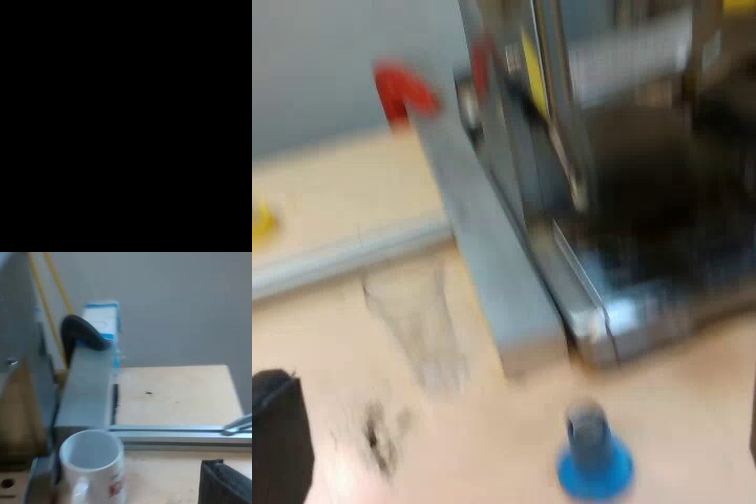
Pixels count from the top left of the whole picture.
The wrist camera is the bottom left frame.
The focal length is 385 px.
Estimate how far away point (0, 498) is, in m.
0.497
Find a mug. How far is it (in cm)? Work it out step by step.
Position in the image: (93, 470)
Edges: (70, 485), (123, 471)
Span in the image = √((123 - 70)² + (485 - 471)²) = 55 px
Real span ≈ 6.9 cm
Depth = focal length × real span / span in the image = 385 × 6.9 / 55 = 48.3 cm
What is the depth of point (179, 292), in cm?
98.5
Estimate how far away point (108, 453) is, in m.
0.509
